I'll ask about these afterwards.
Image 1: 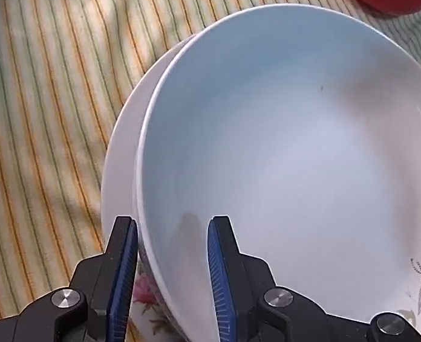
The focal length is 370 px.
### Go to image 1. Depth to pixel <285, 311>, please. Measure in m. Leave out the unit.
0.078

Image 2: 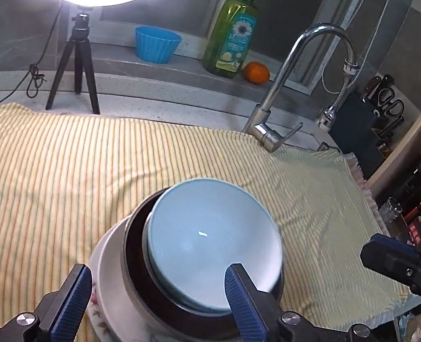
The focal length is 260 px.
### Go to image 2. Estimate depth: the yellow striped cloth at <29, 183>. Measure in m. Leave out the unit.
0.263

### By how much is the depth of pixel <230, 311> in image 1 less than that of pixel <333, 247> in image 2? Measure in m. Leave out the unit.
0.322

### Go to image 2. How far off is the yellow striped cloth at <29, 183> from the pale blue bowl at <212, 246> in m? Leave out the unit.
0.244

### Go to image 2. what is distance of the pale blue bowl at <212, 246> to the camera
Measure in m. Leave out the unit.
0.179

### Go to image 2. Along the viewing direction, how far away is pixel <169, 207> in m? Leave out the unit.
0.178

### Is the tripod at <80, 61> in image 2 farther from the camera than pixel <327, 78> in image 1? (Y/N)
Y

